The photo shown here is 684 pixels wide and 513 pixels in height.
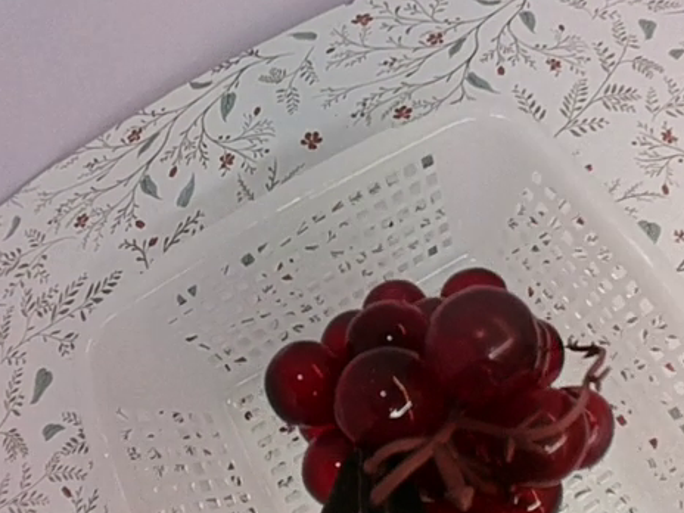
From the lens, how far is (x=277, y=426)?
0.973 feet

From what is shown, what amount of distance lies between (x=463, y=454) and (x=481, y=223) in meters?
0.220

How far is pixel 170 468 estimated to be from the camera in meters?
0.228

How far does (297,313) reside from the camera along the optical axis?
295 mm

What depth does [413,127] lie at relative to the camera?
24.2 centimetres

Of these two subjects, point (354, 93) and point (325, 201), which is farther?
point (354, 93)

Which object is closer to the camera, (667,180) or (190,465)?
(190,465)

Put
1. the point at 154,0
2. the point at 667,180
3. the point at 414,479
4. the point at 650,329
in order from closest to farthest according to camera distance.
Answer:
1. the point at 414,479
2. the point at 650,329
3. the point at 667,180
4. the point at 154,0

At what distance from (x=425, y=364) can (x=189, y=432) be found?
0.207 metres

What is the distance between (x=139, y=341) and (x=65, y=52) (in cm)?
28.0

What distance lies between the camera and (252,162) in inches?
15.25

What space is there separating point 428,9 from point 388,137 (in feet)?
0.843

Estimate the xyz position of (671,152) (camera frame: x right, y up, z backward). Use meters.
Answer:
(0.250, 0.075, -0.319)

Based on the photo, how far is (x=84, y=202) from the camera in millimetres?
408

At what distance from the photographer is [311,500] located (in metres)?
0.273

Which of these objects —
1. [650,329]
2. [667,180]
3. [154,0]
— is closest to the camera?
[650,329]

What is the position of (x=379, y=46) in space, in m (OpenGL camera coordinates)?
(0.032, 0.185, -0.415)

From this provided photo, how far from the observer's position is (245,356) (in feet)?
0.985

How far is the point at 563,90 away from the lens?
360 mm

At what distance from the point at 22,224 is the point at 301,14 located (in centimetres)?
34.2

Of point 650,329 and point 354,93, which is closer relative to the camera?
point 650,329

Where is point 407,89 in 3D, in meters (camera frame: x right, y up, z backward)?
(0.052, 0.135, -0.388)
